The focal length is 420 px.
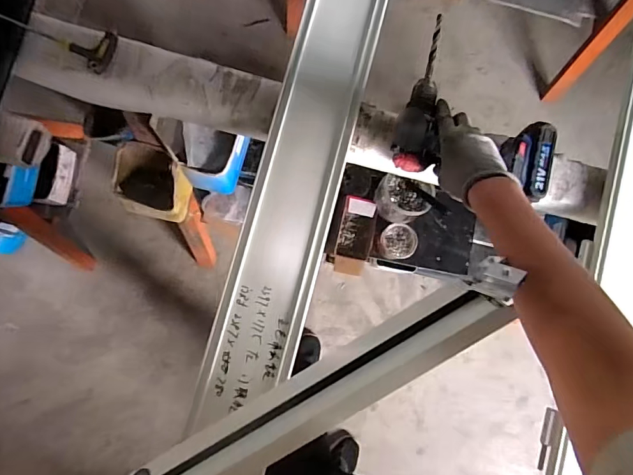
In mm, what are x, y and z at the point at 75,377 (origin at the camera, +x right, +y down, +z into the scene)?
(-822, 482, 1520)

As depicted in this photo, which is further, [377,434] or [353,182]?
[377,434]

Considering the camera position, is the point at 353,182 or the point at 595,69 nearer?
the point at 353,182

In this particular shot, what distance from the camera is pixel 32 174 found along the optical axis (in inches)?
33.96

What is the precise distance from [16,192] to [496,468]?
5.457ft

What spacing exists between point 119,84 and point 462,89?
1.429 metres

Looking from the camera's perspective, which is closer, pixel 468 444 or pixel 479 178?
pixel 479 178

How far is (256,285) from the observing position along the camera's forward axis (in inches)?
23.44

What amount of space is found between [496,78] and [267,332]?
155.6 centimetres

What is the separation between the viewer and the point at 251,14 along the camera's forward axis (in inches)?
75.86

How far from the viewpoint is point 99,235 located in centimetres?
148.8

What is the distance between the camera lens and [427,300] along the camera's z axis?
466mm

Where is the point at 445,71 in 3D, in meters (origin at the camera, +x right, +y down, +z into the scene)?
(0.535, -0.686, 1.676)

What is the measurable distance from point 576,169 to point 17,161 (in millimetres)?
854

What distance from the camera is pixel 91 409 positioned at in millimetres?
1526

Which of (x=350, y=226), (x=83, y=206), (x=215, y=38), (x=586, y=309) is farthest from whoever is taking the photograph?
(x=215, y=38)

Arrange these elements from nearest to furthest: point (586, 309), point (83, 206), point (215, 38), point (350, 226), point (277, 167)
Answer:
point (586, 309)
point (277, 167)
point (350, 226)
point (83, 206)
point (215, 38)

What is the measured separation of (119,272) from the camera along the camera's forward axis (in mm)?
1525

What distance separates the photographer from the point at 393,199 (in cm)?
90.8

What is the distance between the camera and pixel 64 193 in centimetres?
113.4

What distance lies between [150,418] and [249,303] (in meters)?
1.168

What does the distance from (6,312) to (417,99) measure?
1.482m

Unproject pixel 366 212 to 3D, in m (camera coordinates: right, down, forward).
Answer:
(0.123, -0.059, 0.997)
